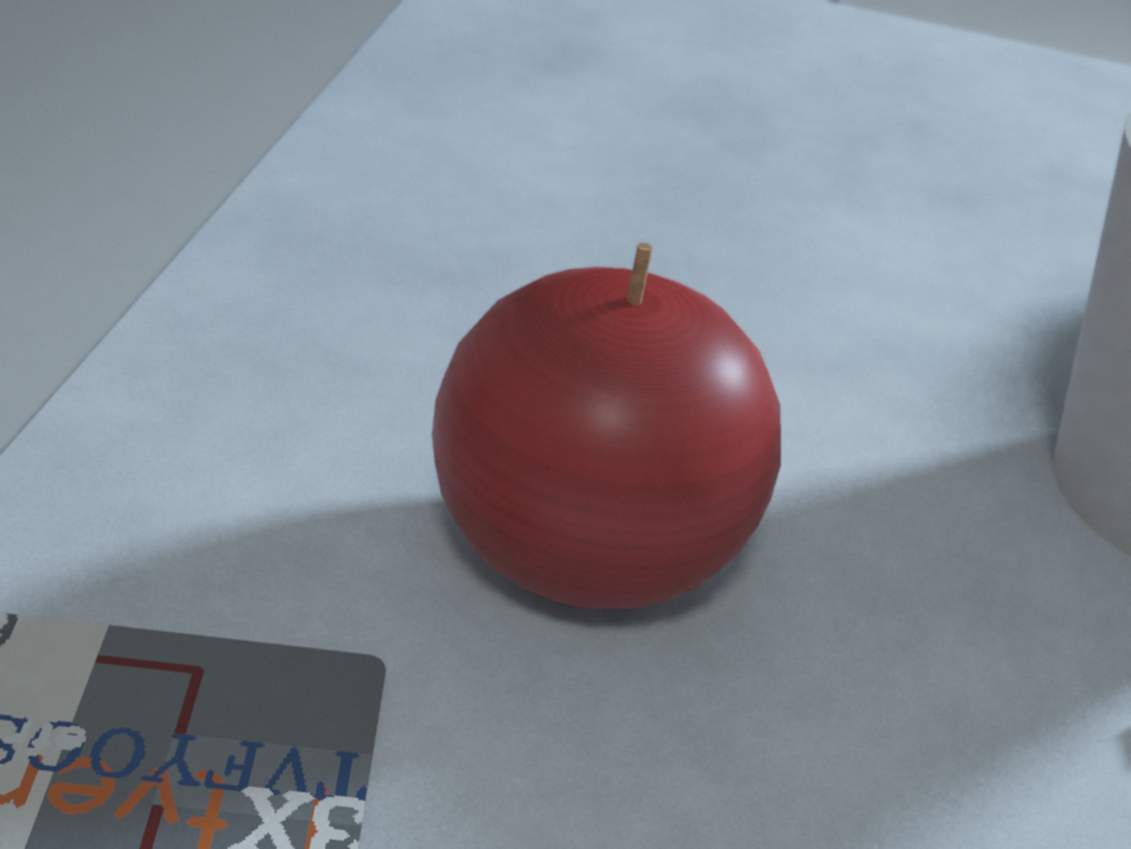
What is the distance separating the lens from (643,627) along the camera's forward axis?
259 mm

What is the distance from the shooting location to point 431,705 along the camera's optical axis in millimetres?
238

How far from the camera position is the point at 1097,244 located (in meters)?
0.407

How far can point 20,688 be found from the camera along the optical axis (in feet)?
0.747

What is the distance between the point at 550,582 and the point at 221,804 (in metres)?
0.061

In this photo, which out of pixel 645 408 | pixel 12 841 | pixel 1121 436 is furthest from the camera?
pixel 1121 436

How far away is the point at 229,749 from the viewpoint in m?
0.224

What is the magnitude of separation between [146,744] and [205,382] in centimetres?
9.5

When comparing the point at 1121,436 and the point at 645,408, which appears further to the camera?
the point at 1121,436

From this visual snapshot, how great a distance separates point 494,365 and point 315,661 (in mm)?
57

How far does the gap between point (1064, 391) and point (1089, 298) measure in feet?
0.172

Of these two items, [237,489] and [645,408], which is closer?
[645,408]

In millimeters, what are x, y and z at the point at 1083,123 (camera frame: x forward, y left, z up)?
(477, -167, 97)

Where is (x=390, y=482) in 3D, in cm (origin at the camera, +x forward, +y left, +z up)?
(28.1, 3.3, -1.1)

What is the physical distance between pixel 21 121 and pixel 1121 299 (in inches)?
64.20

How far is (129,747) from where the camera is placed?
22.2cm

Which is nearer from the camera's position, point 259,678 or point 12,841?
point 12,841

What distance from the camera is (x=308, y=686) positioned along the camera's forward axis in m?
0.236

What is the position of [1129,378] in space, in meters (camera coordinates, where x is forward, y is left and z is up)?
(0.279, -0.106, 0.009)

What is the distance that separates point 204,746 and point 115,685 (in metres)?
0.019

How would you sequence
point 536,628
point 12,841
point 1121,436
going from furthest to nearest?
point 1121,436 → point 536,628 → point 12,841

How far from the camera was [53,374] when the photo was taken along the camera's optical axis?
4.352 ft

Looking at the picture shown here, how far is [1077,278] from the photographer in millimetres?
389
